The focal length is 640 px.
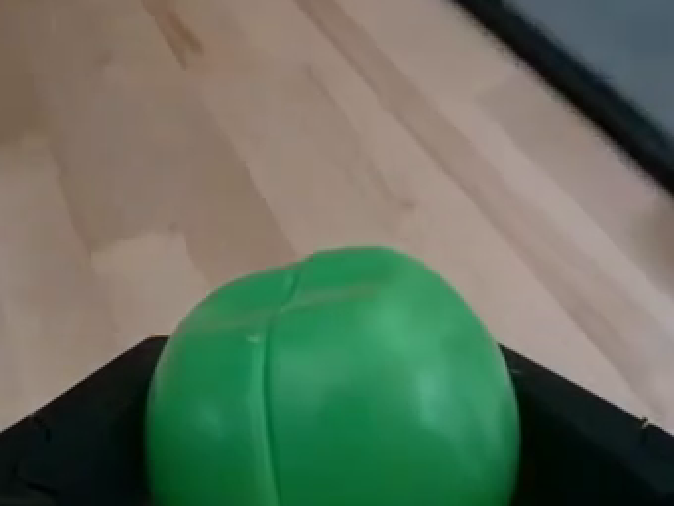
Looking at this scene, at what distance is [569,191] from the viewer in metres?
0.348

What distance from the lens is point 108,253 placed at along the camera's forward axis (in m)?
0.311

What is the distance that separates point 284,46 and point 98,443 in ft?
1.240

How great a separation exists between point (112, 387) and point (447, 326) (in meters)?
0.042

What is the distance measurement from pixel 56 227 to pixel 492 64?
0.902ft

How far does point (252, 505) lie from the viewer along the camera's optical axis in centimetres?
6.3

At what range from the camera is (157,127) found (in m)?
0.363

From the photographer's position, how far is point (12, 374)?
0.888ft

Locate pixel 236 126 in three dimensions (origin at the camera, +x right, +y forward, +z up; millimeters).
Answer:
(-59, 367, 73)

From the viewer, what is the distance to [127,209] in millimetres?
327

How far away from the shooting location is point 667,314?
30.7 cm

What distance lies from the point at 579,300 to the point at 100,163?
10.05 inches

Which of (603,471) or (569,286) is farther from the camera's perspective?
(569,286)

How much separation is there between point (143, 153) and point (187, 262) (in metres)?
0.081

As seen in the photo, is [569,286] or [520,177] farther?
[520,177]

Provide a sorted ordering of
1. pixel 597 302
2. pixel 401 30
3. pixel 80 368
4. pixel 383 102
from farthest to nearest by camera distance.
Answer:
pixel 401 30
pixel 383 102
pixel 597 302
pixel 80 368

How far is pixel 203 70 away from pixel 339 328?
0.358m

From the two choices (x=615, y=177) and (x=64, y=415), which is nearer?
(x=64, y=415)

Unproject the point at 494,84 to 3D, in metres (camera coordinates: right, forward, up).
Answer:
(0.092, 0.397, 0.101)

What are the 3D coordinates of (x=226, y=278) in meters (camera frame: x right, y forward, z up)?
(-0.054, 0.306, -0.012)

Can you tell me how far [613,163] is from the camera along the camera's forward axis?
361 millimetres

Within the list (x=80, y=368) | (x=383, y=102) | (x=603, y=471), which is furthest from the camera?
(x=383, y=102)

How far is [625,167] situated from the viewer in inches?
14.20
